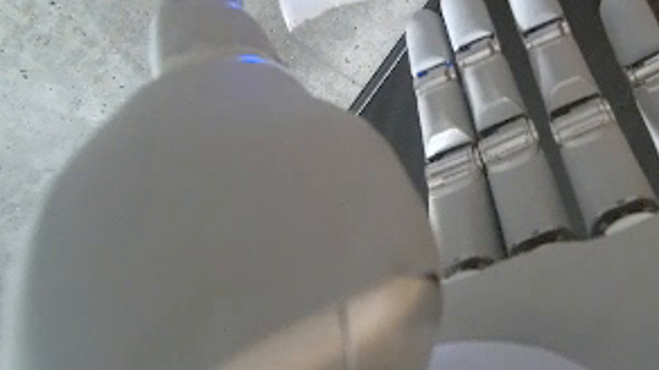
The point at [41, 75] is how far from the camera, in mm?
approx. 932 millimetres

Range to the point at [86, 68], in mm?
approx. 940 millimetres

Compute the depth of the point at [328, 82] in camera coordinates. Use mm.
approx. 1069 millimetres

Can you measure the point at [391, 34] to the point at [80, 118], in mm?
approx. 556 millimetres

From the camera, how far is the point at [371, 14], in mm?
approx. 991 millimetres

